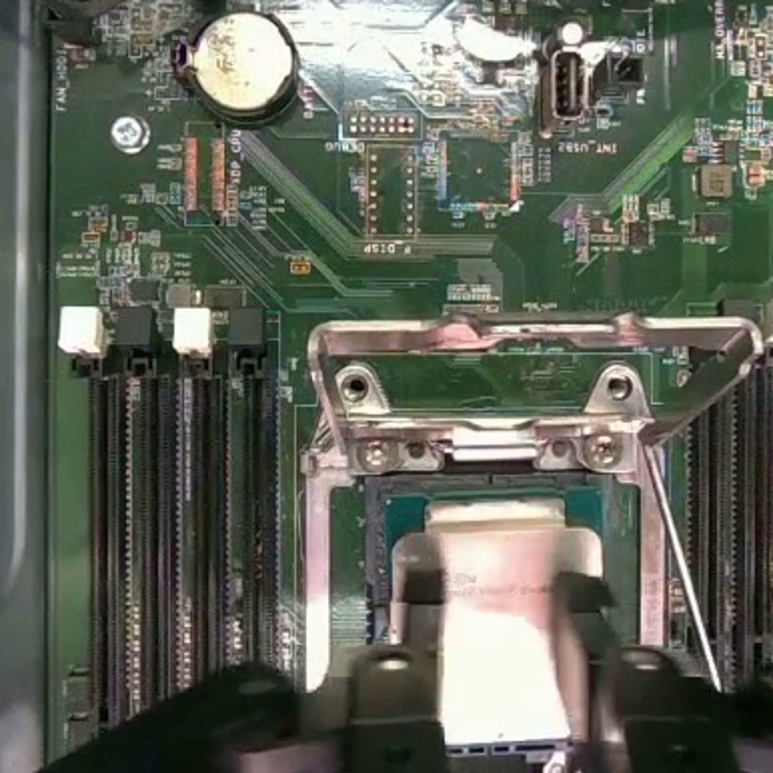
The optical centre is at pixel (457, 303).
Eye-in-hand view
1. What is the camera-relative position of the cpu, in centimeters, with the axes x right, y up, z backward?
(0.7, -5.7, -15.9)
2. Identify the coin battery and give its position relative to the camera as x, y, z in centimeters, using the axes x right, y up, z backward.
(-4.3, 4.8, -16.0)
